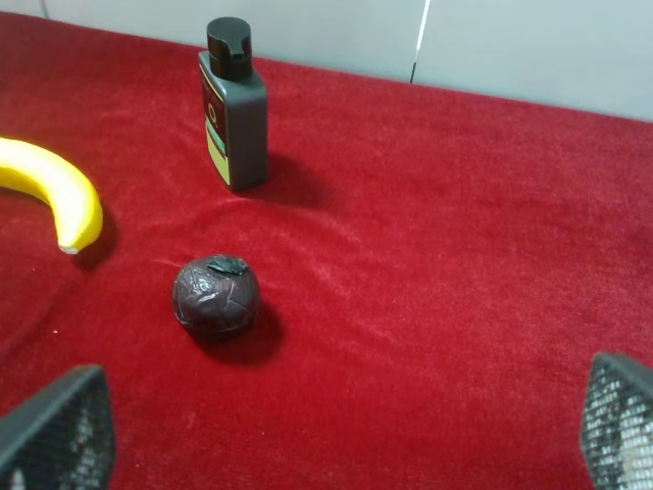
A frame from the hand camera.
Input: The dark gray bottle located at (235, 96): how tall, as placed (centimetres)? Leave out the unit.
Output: 13.7
